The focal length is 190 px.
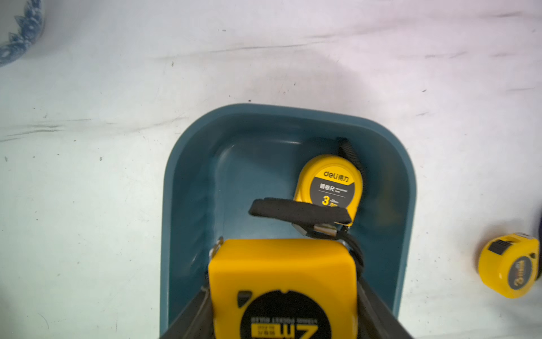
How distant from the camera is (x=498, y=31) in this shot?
0.187 metres

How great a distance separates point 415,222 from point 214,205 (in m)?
0.208

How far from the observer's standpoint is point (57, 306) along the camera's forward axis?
0.173 meters

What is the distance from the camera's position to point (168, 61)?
0.519ft

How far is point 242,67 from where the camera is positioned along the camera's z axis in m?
0.165

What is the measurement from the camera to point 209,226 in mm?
175

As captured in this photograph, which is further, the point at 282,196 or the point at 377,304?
the point at 282,196

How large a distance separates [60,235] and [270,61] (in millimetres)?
233

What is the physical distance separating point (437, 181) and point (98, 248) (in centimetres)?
33.5

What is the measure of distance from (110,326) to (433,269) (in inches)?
13.29

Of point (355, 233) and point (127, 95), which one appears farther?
point (355, 233)

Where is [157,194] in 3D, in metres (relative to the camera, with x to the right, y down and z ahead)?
(-0.108, 0.021, 0.170)

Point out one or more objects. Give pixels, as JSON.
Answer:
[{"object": "strap", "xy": [299, 212]}]

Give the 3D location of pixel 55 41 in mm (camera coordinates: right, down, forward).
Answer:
(-174, -93, 148)

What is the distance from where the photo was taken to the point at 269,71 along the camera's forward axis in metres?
0.168

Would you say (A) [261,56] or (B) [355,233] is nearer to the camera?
(A) [261,56]

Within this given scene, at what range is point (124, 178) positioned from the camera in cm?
16.5

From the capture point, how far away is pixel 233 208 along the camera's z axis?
0.179m
